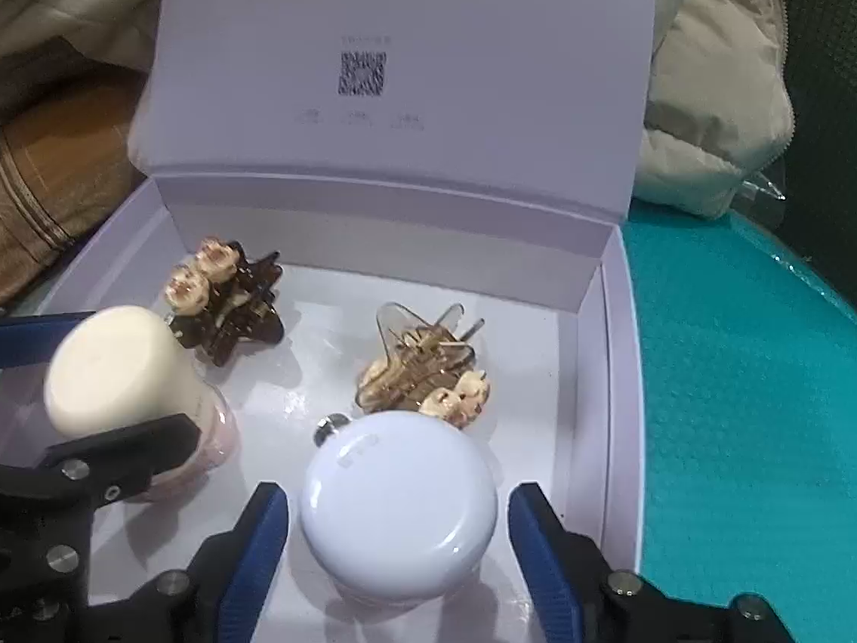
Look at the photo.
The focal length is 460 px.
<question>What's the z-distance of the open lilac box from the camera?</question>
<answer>13.4 centimeters</answer>
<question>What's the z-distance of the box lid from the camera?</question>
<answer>14.0 centimeters</answer>
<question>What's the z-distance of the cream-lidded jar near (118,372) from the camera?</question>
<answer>12.2 centimeters</answer>
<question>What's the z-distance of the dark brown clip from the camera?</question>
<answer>17.9 centimeters</answer>
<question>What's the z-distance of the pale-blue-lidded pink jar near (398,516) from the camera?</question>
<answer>10.0 centimeters</answer>
